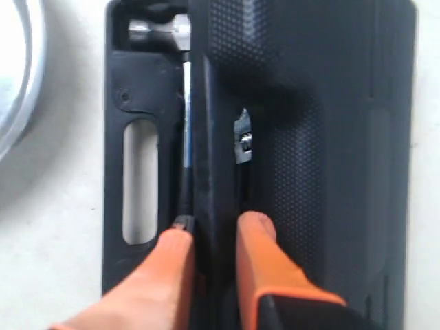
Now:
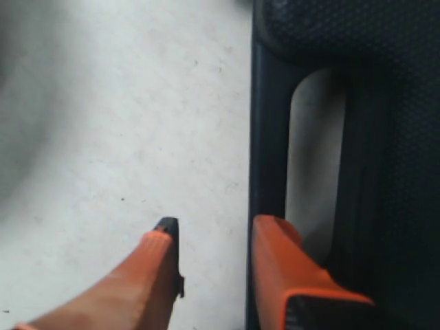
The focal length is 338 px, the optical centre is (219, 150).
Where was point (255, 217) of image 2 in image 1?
on the gripper
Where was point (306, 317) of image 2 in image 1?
on the gripper
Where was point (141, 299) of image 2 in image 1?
on the gripper
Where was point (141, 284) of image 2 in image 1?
on the gripper
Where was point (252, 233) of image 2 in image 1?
on the gripper
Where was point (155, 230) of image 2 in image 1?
on the gripper
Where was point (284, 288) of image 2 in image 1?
on the gripper
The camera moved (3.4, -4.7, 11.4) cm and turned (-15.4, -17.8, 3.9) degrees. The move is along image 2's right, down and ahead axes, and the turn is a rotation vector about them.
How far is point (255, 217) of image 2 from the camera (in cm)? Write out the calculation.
Match in image 1: it moves with the camera, so can't triangulate
Estimated depth ≈ 11.4 cm
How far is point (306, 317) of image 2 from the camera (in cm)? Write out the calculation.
Match in image 1: it moves with the camera, so can't triangulate
Estimated depth ≈ 6.3 cm
